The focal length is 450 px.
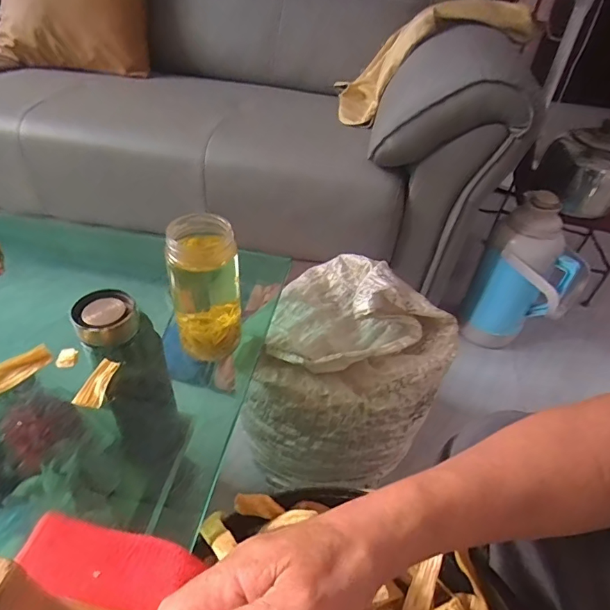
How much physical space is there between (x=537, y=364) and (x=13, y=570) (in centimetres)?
123.7

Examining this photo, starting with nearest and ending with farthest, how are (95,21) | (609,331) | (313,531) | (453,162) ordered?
(313,531) → (453,162) → (95,21) → (609,331)

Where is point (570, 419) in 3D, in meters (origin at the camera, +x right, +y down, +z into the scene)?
(0.193, 0.083, 0.327)

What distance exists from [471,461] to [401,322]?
0.43 meters

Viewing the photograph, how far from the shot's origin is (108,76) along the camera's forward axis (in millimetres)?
1177

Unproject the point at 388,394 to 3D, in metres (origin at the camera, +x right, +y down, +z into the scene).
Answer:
(0.125, 0.133, 0.672)

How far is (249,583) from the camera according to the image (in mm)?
224

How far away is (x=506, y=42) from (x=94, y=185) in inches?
44.51

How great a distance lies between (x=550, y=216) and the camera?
100.5 cm

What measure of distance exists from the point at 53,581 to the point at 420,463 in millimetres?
739

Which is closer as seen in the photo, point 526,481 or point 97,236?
point 526,481

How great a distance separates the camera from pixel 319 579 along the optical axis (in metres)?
0.22

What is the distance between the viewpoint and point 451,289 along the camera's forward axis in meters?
1.36

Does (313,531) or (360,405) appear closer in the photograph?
(313,531)

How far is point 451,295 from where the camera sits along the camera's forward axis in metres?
1.38

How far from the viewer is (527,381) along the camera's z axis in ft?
3.81

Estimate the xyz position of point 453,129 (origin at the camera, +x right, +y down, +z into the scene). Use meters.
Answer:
(0.275, -0.326, 0.835)

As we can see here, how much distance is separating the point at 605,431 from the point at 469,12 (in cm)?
135.3

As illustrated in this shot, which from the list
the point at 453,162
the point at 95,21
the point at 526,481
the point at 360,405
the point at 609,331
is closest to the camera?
the point at 526,481

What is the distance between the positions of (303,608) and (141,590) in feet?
0.62

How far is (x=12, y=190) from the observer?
113.6 centimetres

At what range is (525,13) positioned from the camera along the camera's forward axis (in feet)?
3.79

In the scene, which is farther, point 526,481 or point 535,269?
point 535,269
